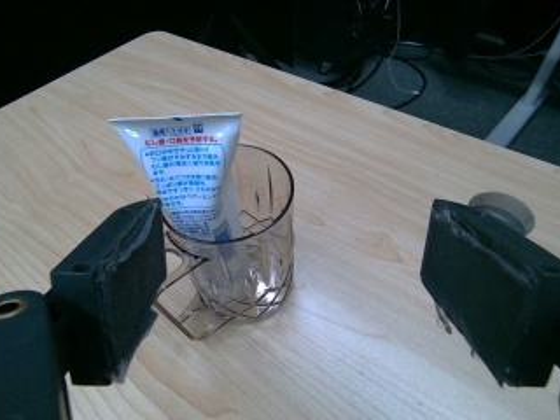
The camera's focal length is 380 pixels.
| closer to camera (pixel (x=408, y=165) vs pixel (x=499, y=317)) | Pixel (x=499, y=317) |
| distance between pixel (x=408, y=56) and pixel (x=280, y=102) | 1.495 m |
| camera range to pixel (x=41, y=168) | 0.383 m |
